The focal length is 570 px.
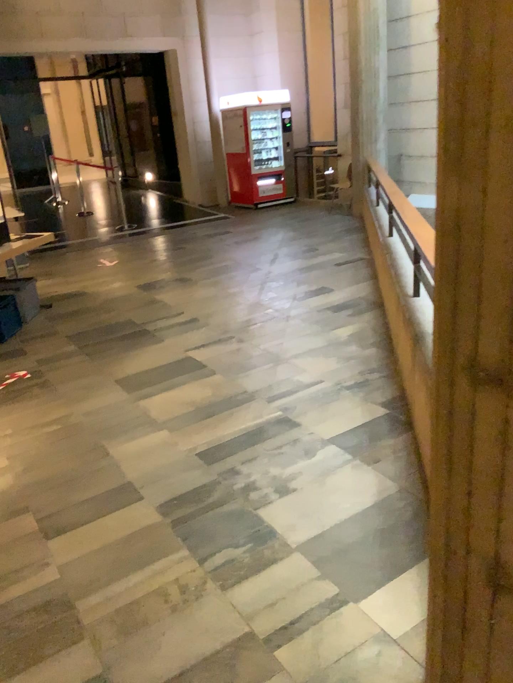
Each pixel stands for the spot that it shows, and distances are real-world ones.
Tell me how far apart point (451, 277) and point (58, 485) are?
2.31 m

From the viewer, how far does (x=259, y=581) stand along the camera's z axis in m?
2.06

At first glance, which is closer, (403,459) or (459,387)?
(459,387)

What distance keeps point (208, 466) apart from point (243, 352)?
1.44 m

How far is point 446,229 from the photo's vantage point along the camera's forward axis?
101cm

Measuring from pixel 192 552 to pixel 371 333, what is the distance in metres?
2.45

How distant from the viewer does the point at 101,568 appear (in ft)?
7.19

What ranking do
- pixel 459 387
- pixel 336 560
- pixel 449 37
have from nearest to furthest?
pixel 449 37
pixel 459 387
pixel 336 560

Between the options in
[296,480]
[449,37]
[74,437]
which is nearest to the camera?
[449,37]

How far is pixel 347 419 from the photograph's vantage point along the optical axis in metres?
3.10

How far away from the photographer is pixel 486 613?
115 cm

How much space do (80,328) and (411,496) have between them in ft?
11.2

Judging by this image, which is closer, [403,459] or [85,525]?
[85,525]

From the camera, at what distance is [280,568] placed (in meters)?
2.11

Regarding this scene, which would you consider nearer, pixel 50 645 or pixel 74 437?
pixel 50 645

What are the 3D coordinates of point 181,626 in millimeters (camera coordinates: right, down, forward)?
(-246, 981, 1898)

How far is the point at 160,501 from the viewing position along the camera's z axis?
8.40ft

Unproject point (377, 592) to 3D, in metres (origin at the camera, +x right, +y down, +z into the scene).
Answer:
(0.42, 0.89, 1.96)

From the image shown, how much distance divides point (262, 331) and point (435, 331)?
3.40 metres

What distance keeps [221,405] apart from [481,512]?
239 cm

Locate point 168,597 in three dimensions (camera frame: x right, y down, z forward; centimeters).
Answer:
(-31, 94, 202)

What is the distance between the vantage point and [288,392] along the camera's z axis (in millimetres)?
3469

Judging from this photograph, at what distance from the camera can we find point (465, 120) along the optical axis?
0.91m
